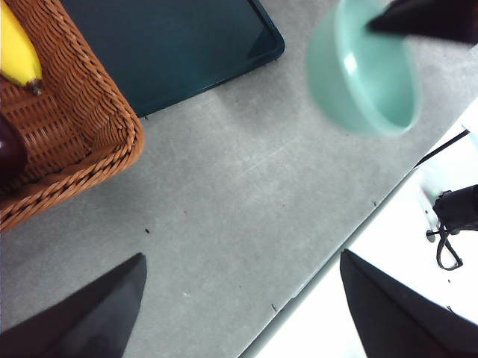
If you compare how far the banana at <20, 67> and the dark tray at <165, 50> are from the gripper's fingertips, which one is farther? -> The dark tray.
quick one: does the dark tray at <165, 50> move right or left to get to the basket at <80, 128>? -> Left.
Moving the dark tray at <165, 50> toward the basket at <80, 128>: up or down, as seen in the picture? -> Down.
Does a forward move of 10 centimeters leave the gripper's fingertips short of the basket at <80, 128>? Yes or no? -> Yes.
